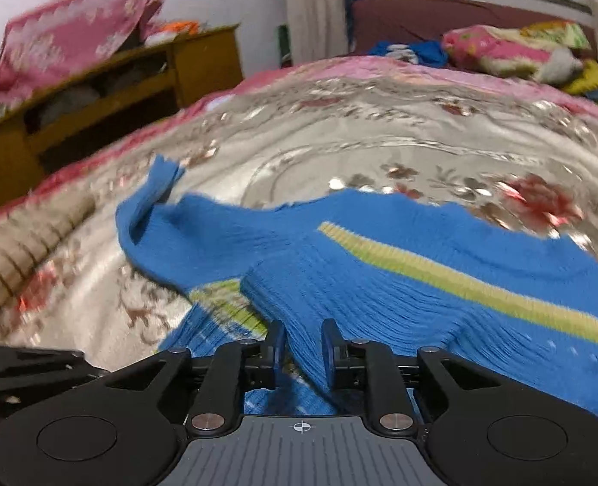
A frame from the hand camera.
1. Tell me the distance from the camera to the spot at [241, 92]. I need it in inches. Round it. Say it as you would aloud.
Thirty-two inches.
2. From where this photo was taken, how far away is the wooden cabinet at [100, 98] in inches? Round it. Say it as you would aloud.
Thirty-five inches.
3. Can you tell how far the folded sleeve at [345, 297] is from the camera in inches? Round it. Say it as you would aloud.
Seven inches.
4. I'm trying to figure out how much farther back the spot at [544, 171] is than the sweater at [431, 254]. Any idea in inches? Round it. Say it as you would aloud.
Four inches.
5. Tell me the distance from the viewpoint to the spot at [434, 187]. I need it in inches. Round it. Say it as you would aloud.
Twelve inches.
